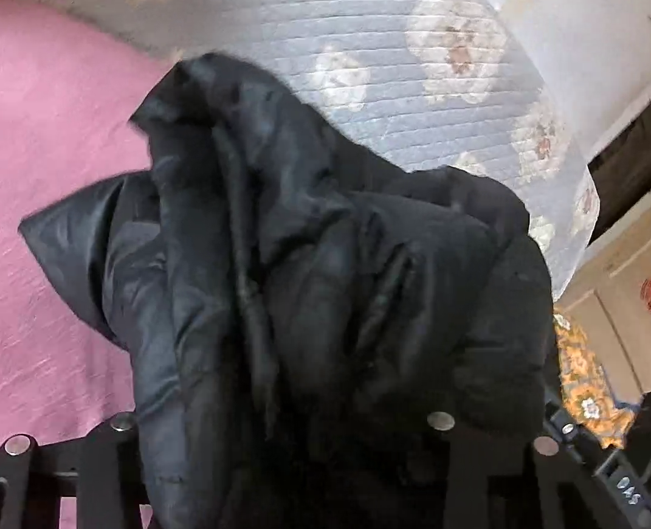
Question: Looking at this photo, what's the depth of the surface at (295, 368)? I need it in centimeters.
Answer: Roughly 9.1 centimeters

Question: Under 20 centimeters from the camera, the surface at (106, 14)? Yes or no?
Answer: No

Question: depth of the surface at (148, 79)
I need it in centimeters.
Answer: Roughly 27.3 centimeters

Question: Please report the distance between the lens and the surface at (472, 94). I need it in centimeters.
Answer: Roughly 55.4 centimeters

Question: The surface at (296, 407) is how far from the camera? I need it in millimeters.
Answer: Roughly 88 millimeters

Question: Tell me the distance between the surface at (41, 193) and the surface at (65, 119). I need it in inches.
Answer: Roughly 2.6 inches

